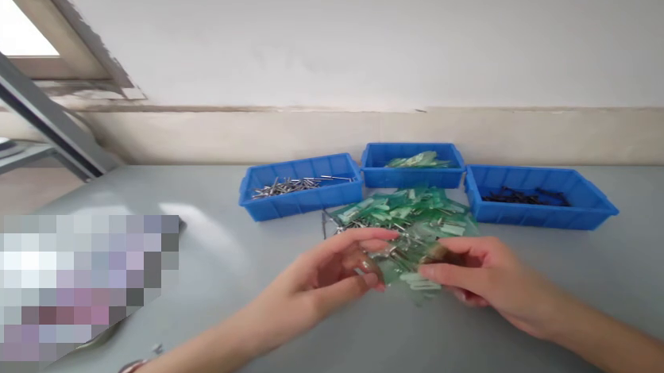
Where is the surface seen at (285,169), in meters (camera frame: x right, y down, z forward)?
(-0.066, -0.035, 0.384)

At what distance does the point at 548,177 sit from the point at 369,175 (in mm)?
251

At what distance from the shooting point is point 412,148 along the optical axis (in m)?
0.384

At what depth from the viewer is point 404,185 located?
349 mm

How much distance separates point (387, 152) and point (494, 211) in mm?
206

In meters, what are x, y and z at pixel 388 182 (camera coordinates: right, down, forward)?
(0.083, -0.007, 0.355)

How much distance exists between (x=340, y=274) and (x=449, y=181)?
20.7cm

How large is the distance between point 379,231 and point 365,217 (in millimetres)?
110

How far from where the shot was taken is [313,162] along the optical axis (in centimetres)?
38.4

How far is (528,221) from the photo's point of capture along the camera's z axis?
261 mm

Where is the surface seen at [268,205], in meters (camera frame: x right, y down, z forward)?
(-0.072, 0.027, 0.326)

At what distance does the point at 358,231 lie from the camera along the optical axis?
8.26 inches

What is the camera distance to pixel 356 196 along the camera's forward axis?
13.24 inches

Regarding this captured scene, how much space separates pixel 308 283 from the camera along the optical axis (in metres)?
0.195

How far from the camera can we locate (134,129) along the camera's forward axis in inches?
18.98

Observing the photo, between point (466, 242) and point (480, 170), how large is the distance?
0.561ft

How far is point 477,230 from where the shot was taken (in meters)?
0.272
